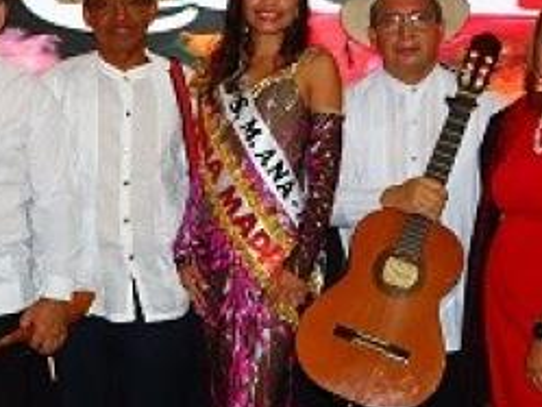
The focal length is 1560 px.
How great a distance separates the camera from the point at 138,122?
391 centimetres

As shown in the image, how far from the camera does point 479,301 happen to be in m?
3.79

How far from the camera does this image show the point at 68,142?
152 inches

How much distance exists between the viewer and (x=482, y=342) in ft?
12.6

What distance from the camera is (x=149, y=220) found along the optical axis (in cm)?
393

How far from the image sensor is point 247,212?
368 cm

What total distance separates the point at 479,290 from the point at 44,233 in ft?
3.47

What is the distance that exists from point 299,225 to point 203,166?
280 millimetres

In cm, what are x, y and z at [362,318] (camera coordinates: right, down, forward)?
(20, 26, 357)

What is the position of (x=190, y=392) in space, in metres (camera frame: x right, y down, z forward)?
(-0.23, 0.53, 4.40)

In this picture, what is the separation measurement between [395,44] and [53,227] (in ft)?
3.20

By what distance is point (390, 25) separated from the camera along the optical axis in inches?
157

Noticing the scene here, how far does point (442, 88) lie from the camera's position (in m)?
4.06

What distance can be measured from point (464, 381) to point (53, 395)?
1.27m

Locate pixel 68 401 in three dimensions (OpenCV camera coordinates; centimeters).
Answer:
(-53, 52, 406)

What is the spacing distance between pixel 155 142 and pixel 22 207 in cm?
37

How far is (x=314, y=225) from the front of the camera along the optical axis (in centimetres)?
361

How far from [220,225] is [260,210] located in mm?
106
